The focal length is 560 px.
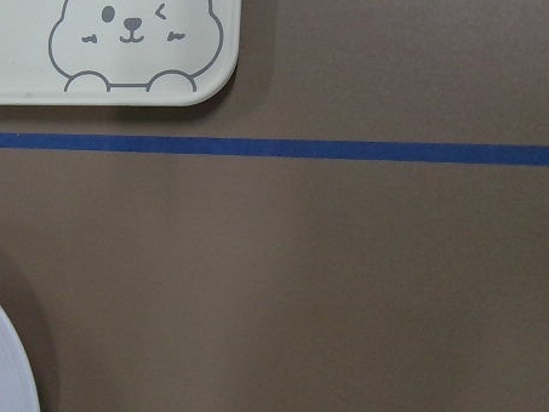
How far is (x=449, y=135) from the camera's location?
30.3 cm

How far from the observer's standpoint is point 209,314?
0.323 metres

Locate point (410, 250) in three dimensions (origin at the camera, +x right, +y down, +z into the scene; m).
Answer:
(0.071, 0.023, 0.304)

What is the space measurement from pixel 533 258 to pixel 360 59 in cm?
13.6

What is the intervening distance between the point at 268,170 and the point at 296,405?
0.130 meters

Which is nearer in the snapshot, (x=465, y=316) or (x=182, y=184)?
(x=465, y=316)

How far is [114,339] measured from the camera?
0.333 m

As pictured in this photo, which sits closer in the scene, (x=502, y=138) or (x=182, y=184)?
(x=502, y=138)

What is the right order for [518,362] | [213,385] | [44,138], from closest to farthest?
[518,362] < [213,385] < [44,138]

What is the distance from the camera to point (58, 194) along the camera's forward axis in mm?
344

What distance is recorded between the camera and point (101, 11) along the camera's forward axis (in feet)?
1.121

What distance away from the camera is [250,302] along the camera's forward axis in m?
0.319

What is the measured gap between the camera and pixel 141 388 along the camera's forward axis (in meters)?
0.329

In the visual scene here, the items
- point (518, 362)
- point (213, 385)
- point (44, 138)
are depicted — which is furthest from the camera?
point (44, 138)

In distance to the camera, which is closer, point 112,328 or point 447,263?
point 447,263

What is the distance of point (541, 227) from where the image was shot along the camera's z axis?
0.293 meters

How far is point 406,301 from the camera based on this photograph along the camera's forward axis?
304 millimetres

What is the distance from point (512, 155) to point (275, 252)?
0.133 m

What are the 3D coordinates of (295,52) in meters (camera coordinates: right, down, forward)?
(0.012, -0.088, 0.319)

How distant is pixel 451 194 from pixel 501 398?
0.342 feet

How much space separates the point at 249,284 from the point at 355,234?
6.6cm

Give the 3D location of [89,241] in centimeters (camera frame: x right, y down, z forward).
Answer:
(-11.4, 2.2, 33.9)

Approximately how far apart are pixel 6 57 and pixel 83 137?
7.9cm
